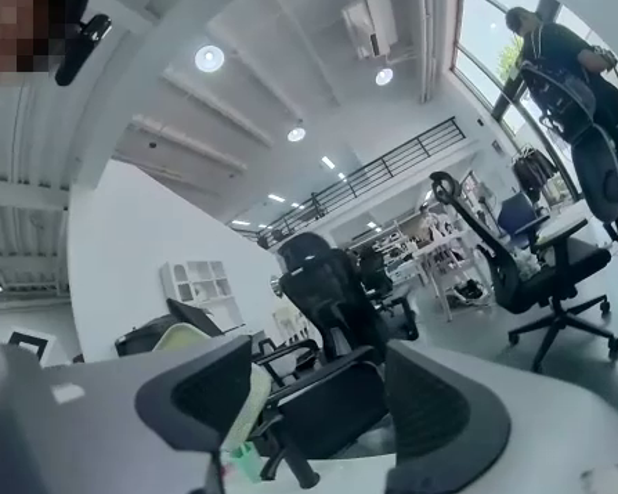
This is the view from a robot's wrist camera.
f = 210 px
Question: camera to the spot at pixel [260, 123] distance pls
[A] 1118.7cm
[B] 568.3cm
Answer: [B]

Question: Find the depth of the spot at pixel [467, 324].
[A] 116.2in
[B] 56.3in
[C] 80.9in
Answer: [B]

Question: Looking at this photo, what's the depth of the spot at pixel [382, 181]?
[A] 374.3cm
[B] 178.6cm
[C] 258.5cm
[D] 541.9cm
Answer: [D]

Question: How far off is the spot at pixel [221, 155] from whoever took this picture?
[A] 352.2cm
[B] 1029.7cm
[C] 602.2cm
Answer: [C]

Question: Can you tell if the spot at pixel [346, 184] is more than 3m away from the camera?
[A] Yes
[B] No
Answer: [A]

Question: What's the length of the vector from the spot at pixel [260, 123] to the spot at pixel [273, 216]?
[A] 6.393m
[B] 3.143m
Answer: [B]

